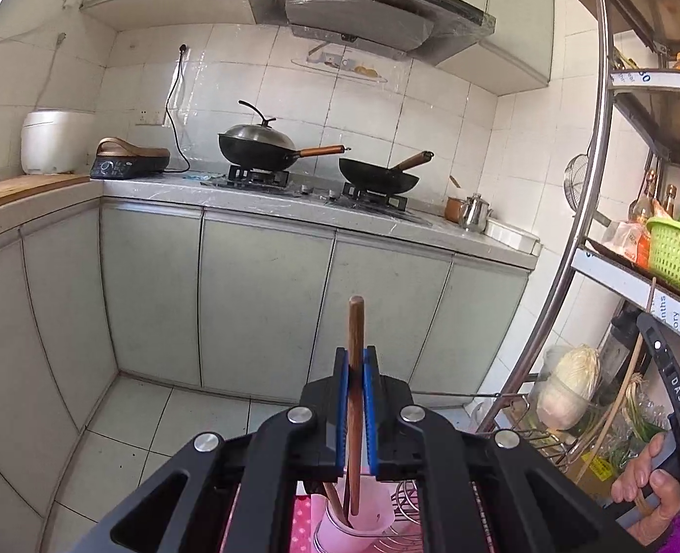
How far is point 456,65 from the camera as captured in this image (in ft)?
3.545

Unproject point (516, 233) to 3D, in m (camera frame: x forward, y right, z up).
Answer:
(0.998, 0.666, 0.166)

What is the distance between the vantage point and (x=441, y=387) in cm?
116.9

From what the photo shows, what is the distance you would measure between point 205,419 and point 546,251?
1.414 m

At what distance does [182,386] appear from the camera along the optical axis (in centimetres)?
101.6

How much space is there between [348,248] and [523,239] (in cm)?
66.8

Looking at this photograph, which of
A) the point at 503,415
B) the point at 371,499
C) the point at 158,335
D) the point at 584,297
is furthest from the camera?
the point at 158,335

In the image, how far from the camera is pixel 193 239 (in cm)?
81.4

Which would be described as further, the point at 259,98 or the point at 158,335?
the point at 259,98

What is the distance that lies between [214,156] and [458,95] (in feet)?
4.050

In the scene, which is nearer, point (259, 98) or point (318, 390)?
point (318, 390)

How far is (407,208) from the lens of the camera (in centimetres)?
140.8

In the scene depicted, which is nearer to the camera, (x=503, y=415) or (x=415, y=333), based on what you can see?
(x=503, y=415)

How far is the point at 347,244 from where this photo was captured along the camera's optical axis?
88.8 cm

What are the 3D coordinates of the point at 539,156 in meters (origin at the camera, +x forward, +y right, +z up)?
(0.989, 0.828, 0.507)

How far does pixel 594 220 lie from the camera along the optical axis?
18.60 inches

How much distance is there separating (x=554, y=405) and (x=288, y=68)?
1.529 meters

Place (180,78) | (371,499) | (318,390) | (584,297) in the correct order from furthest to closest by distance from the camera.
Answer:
(180,78) → (584,297) → (371,499) → (318,390)

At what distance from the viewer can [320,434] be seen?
78 mm

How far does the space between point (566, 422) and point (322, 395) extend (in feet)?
1.954

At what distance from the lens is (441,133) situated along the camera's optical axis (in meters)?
1.322

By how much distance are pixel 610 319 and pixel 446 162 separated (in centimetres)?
106.8

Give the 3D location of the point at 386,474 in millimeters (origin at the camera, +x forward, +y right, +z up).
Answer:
(68, 12, -53)
